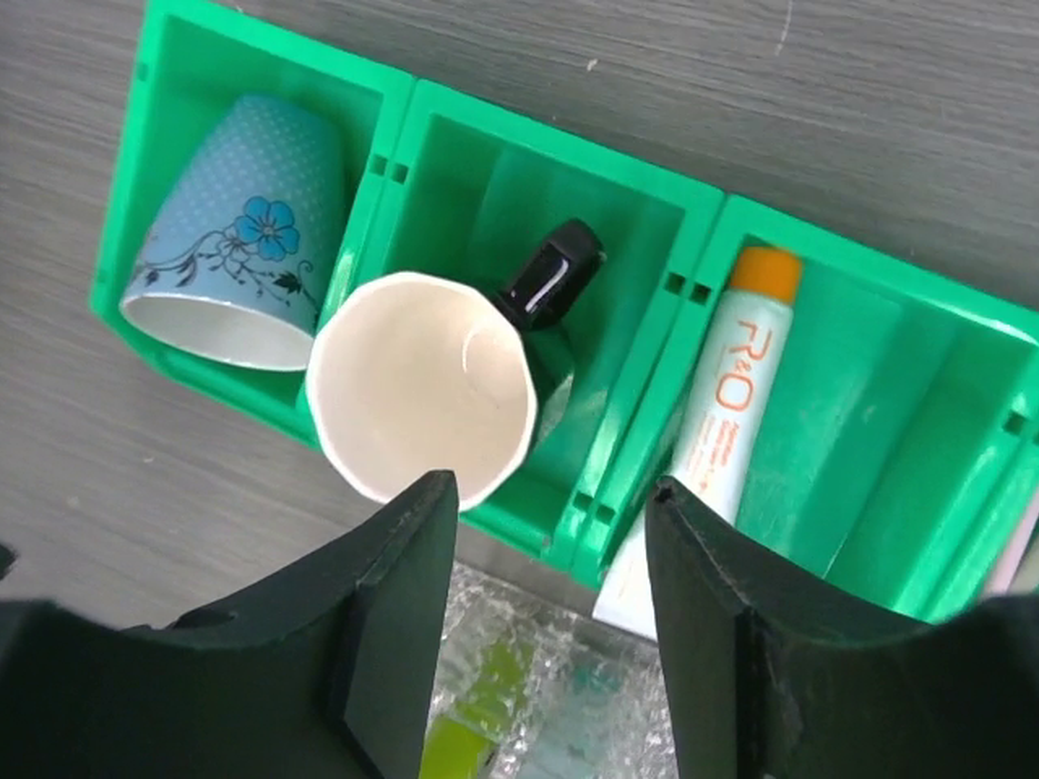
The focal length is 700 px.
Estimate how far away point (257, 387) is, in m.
0.341
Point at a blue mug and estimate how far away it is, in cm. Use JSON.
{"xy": [241, 247], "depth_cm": 26.9}
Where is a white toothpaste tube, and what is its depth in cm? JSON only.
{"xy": [752, 320], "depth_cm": 28.2}
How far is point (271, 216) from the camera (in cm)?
27.8
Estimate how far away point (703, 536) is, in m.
0.103
